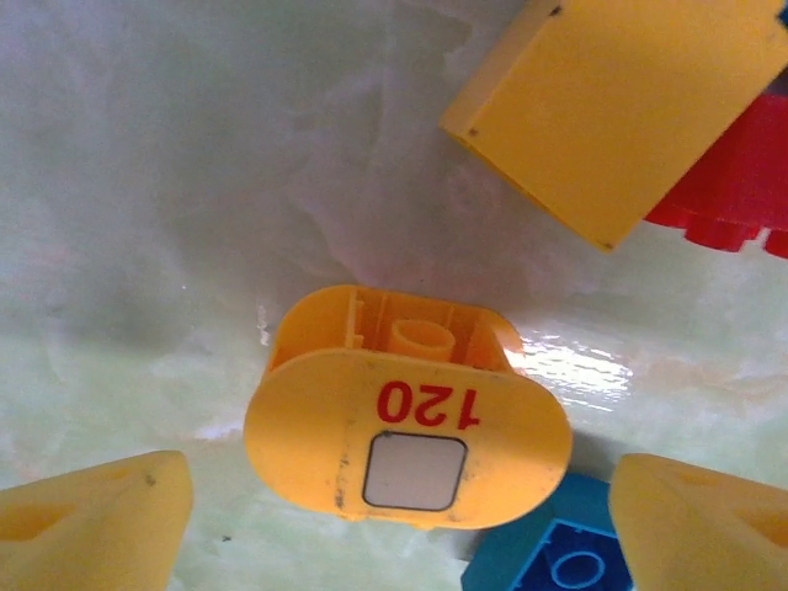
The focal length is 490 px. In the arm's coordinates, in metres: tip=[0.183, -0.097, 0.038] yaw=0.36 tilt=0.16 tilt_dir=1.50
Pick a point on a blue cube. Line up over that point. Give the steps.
Blue cube: at (562, 547)
Where the gripper would land: (399, 446)
Error right in the picture ≈ 0.042 m
Error up in the picture ≈ -0.040 m
Picture right, in the arm's axes = (cos(yaw), sin(yaw)) = (cos(0.36), sin(0.36)) = (0.936, 0.352)
Picture up, in the arm's axes = (-sin(yaw), cos(yaw)) = (-0.352, 0.936)
Move = error right × picture right + error up × picture up = 0.042 × (0.936, 0.352) + (-0.040) × (-0.352, 0.936) = (0.053, -0.023) m
New position = tip + move = (0.183, -0.097) + (0.053, -0.023) = (0.236, -0.120) m
Length of the move = √(0.053² + (-0.023)²) = 0.058 m
Already lined up (within 0.02 m)? 0.058 ≥ 0.02, so no
